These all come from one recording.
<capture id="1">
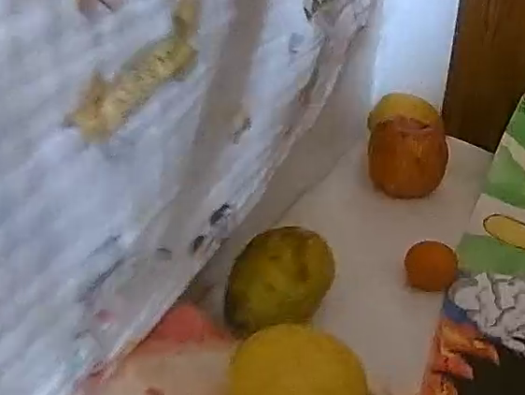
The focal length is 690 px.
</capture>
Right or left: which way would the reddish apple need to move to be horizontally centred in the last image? Left
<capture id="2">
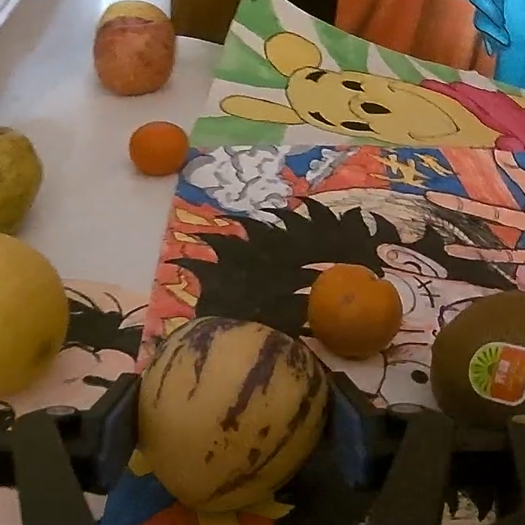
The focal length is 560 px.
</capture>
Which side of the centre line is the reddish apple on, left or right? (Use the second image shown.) Left
